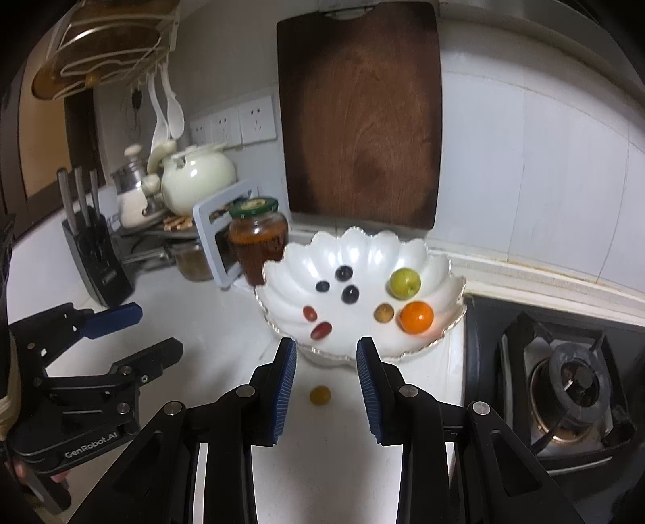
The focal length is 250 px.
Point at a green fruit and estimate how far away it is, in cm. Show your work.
Location: (404, 283)
Opposite edges: (397, 299), (411, 269)
Span in the image = √((411 - 397)² + (299 - 269)²) = 33 px
True span ≈ 4.9 cm
Depth = focal length × true span / span in the image = 250 × 4.9 / 33 = 37.1 cm
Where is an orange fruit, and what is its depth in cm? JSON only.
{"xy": [416, 317], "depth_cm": 29.6}
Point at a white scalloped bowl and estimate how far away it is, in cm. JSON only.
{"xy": [437, 259], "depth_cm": 36.3}
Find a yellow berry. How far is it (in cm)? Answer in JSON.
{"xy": [321, 395], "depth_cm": 24.7}
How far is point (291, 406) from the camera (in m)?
0.248
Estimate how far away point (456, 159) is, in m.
0.321
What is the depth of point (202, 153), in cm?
36.9
